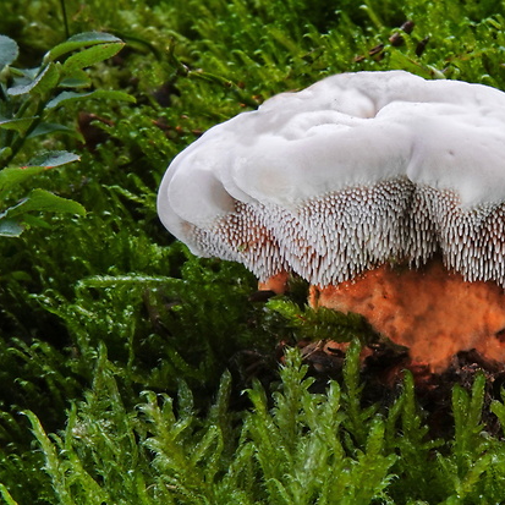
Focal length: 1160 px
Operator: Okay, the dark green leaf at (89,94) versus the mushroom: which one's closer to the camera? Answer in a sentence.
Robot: Of the mushroom and the dark green leaf at (89,94), the one nearer the lens is the mushroom.
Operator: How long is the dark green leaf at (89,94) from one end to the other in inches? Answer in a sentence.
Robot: The longest side of the dark green leaf at (89,94) is approximately 0.8 in.
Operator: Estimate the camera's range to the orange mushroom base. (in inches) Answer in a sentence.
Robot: The estimated depth of the orange mushroom base from the camera is 9.5 in.
